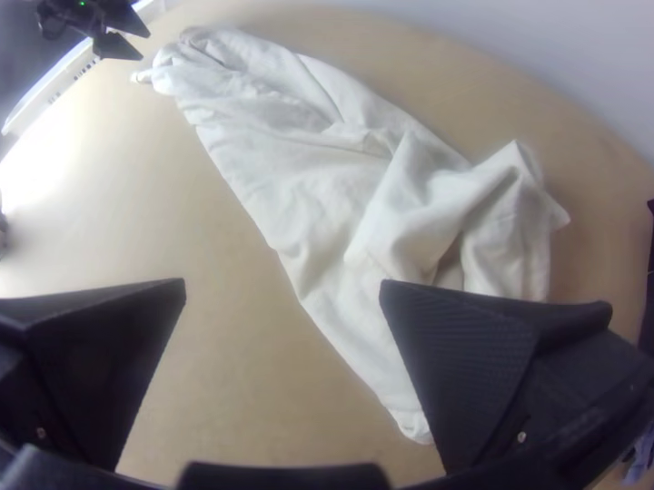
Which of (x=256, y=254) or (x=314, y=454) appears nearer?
(x=314, y=454)

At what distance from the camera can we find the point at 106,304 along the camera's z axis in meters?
0.059

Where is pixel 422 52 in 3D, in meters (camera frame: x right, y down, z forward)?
(0.136, -0.248, 0.342)

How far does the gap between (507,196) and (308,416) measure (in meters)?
0.204

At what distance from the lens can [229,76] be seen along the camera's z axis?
0.334m

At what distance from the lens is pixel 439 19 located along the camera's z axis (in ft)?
1.378

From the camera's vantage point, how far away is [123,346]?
6.5 centimetres

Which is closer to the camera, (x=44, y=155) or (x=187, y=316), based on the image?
(x=187, y=316)

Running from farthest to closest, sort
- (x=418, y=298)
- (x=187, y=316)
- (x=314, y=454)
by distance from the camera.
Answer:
(x=187, y=316)
(x=314, y=454)
(x=418, y=298)

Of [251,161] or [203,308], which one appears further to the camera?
[251,161]

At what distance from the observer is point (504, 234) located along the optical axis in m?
0.186

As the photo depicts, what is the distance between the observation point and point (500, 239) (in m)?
0.187

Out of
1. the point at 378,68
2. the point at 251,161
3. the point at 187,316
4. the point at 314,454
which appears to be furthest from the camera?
the point at 378,68

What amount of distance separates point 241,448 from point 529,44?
2.049ft

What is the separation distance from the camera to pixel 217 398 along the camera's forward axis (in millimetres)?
206

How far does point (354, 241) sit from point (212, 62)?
35.2 cm

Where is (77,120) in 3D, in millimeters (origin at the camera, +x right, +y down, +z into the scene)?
(-423, -205, 375)

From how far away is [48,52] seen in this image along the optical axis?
68.0cm

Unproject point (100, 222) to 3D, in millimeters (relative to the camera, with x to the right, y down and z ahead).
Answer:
(-250, -18, 281)

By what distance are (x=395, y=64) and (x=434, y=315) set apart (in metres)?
0.355

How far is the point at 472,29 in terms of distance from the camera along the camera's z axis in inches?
15.54

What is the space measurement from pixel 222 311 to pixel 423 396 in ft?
0.617

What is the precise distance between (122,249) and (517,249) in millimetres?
344
